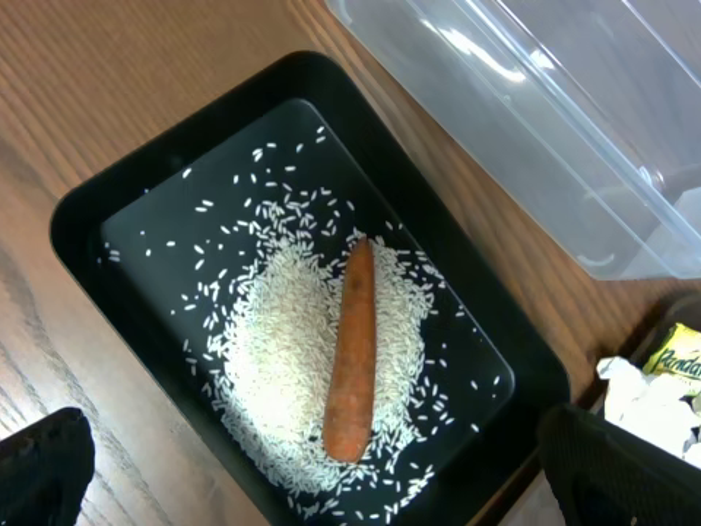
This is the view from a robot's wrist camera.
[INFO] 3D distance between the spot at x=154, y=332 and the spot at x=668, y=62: 379 millimetres.
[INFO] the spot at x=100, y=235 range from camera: 260 millimetres.
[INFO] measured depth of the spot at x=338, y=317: 295 millimetres.
